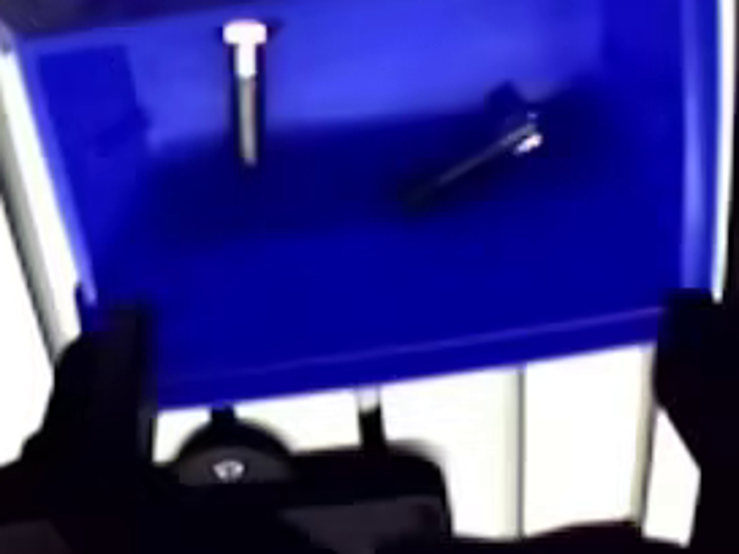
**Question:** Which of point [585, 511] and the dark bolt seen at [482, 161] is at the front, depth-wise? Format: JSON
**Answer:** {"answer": "dark bolt seen at [482, 161]"}

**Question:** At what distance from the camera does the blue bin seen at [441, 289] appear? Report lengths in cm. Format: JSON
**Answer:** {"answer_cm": 27.8}

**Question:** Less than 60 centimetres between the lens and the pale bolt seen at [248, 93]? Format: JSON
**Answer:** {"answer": true}

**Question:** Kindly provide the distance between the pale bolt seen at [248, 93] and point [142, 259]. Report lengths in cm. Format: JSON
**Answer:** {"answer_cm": 5.6}

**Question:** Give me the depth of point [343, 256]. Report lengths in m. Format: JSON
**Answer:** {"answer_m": 0.292}

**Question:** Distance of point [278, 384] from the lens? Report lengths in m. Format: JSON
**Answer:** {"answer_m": 0.264}

